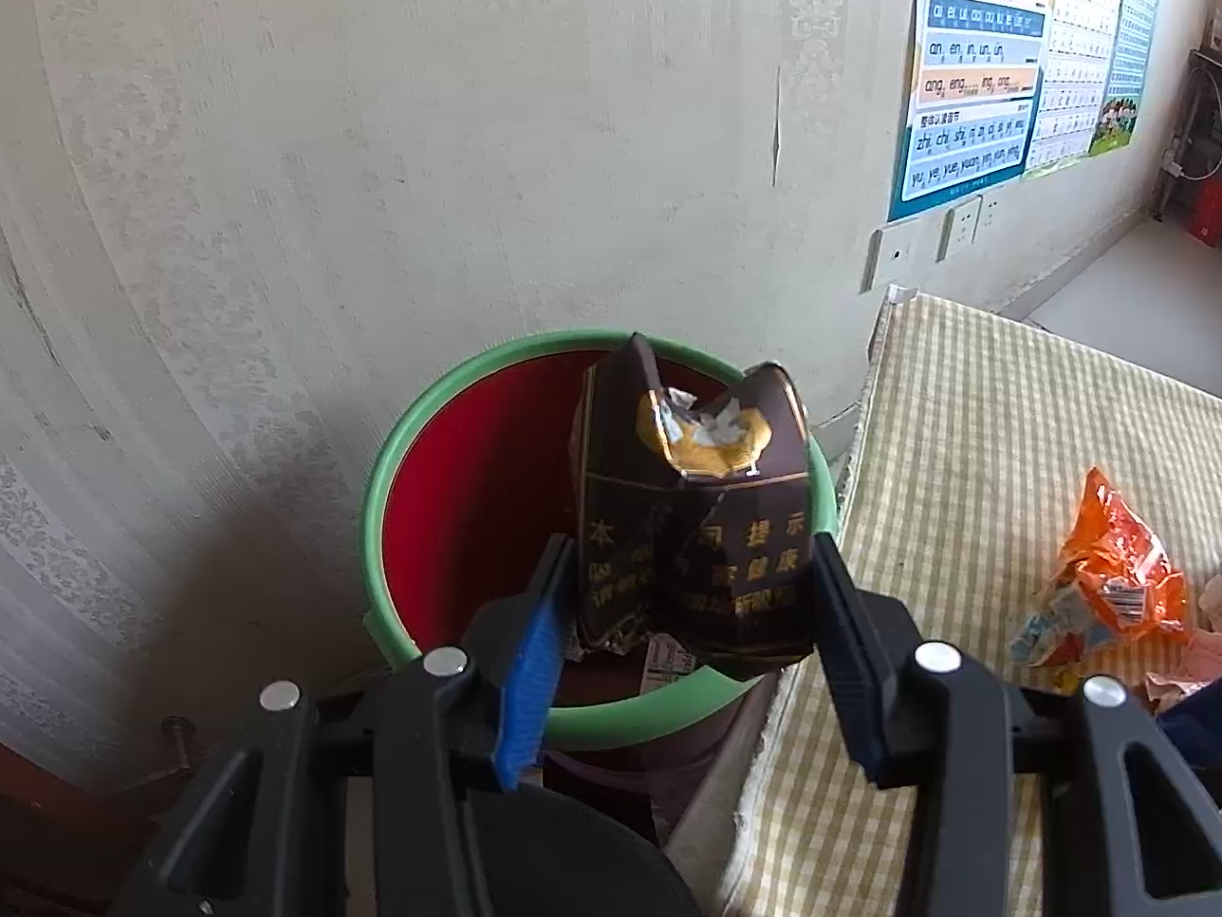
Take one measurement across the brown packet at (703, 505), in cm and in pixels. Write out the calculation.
Actual span ≈ 3.9 cm
Edge pixels: (577, 509), (807, 502)
Span in the image = sqrt((807 - 577)^2 + (509 - 502)^2) = 230 px
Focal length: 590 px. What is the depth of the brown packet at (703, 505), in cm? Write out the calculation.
Depth = focal length * actual span / span in the image = 590 * 3.9 / 230 = 10.0 cm
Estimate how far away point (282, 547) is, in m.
0.401
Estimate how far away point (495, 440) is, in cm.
37.3
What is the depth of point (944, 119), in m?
0.613
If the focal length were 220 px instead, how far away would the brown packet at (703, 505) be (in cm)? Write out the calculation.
Depth = focal length * actual span / span in the image = 220 * 3.9 / 230 = 3.7 cm
